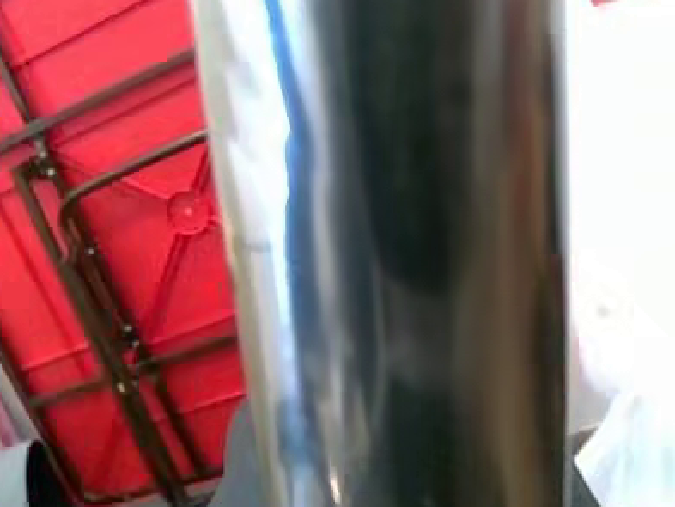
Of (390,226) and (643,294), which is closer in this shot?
(390,226)

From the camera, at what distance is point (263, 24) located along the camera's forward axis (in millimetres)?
66

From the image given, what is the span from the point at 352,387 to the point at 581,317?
3.304 feet

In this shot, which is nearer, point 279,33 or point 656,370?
point 279,33

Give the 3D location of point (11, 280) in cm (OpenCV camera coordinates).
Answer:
(-53.8, 4.5, 112.8)

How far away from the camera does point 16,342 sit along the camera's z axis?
1.159 meters

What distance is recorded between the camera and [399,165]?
67mm

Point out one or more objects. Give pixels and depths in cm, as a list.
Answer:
- pole [399,236]: 6.8 cm

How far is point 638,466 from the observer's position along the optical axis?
2.819 ft

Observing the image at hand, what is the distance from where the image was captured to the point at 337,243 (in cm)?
6.9

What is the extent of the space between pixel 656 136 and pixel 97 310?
84.2cm

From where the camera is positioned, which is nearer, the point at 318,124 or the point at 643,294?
the point at 318,124

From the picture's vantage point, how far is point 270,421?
0.258ft

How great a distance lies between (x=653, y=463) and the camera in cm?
84.5

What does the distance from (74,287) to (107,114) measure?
263 millimetres

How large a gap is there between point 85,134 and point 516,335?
1.060 m

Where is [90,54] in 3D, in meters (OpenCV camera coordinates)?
(-0.362, -0.291, 1.003)

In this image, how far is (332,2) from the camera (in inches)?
2.51
